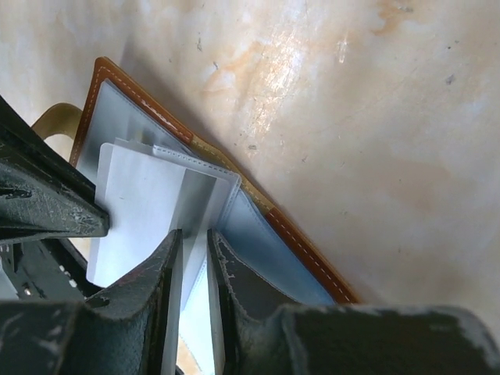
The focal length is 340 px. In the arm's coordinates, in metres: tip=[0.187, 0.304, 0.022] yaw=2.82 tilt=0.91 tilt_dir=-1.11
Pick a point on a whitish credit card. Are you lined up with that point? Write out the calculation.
Whitish credit card: pixel (134, 207)
Going straight down, the gripper lands at: (195, 236)
Offset right in the image ≈ -0.021 m
Offset up in the image ≈ 0.012 m
Image right, in the arm's axes = (cos(yaw), sin(yaw)) = (cos(2.82), sin(2.82)) = (-0.949, 0.316)
Image up, in the arm's axes = (-sin(yaw), cos(yaw)) = (-0.316, -0.949)
Move = offset right * image right + offset up * image up = -0.021 * (-0.949, 0.316) + 0.012 * (-0.316, -0.949) = (0.016, -0.018) m
Goal = tip + move = (0.187, 0.304) + (0.016, -0.018) = (0.203, 0.286) m
Length of the move = sqrt(0.016^2 + (-0.018)^2) = 0.024 m
Lined up (within 0.02 m)? 0.024 >= 0.02, so no
